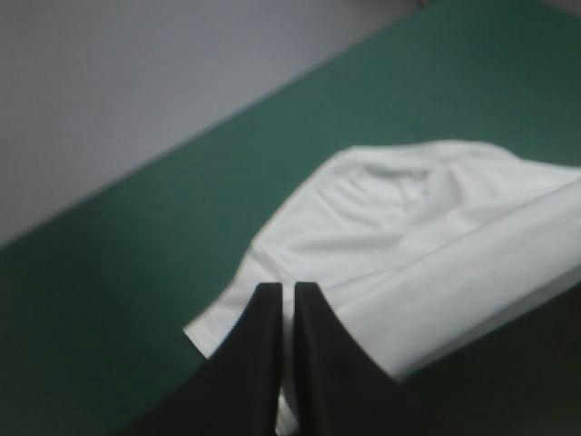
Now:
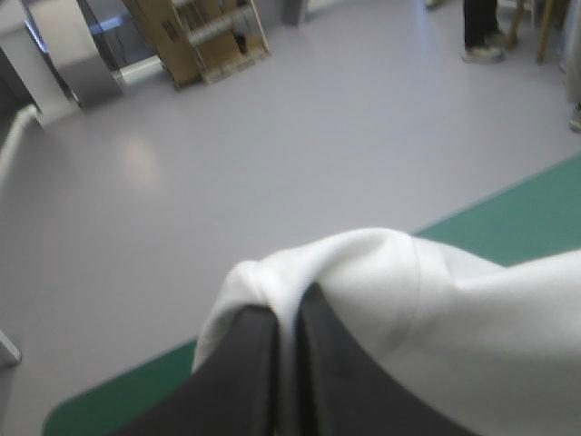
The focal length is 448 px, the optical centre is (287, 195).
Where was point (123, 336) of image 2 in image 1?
out of view
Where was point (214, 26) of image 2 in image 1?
out of view
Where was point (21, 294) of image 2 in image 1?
out of view
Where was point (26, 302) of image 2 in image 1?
out of view
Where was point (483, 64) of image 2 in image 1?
out of view
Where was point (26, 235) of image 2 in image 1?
out of view
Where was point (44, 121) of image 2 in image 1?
out of view
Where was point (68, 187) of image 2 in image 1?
out of view
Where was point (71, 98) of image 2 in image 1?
out of view
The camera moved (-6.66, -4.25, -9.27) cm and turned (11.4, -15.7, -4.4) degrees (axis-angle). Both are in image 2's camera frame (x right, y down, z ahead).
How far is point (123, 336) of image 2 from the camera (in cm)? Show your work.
In image 1: out of view, so can't triangulate
Depth by eye ≈ 201.9 cm
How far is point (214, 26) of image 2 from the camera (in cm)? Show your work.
In image 1: out of view, so can't triangulate
Depth by eye ≈ 428.9 cm
